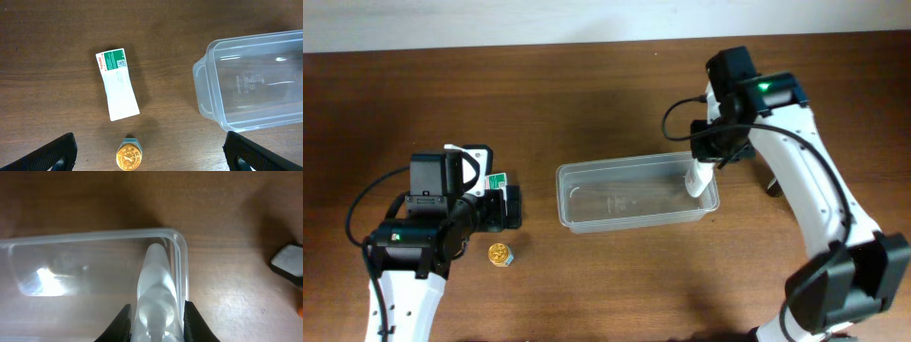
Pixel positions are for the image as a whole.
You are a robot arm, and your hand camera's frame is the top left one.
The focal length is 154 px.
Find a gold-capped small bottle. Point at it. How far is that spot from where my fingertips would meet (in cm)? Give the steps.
Where the fingertips would meet: at (150, 140), depth ≈ 9.5 cm
Gold-capped small bottle: at (128, 155), depth ≈ 23.3 cm
Ahead = object depth − fingertip depth = 23.3 − 9.5 = 13.8 cm
Right of the fingertips ≈ -3.4 cm
Down from the fingertips ≈ 7.2 cm
Straight-line distance = √(ahead² + right² + down²) = √(13.8² + (-3.4)² + 7.2²) = 15.9 cm
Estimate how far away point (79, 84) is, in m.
0.29
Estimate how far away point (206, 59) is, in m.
0.23
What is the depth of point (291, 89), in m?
0.33
